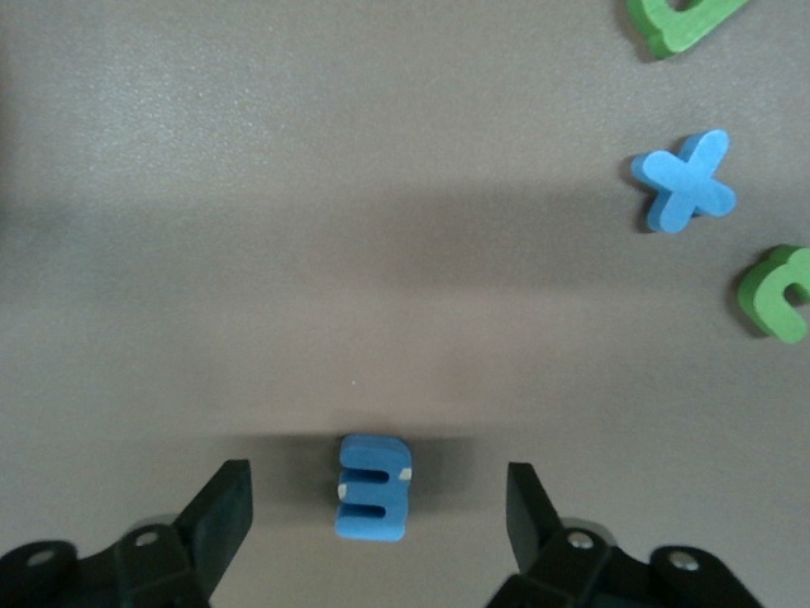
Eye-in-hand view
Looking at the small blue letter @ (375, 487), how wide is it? Something like 24 millimetres.
